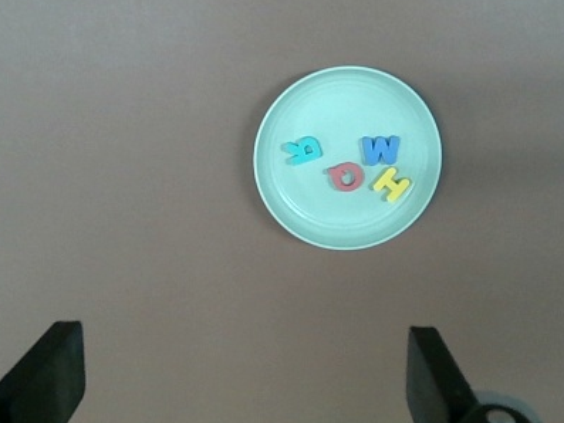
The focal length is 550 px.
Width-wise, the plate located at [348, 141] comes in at 20.0 cm.
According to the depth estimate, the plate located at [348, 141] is 60.2 cm from the camera.
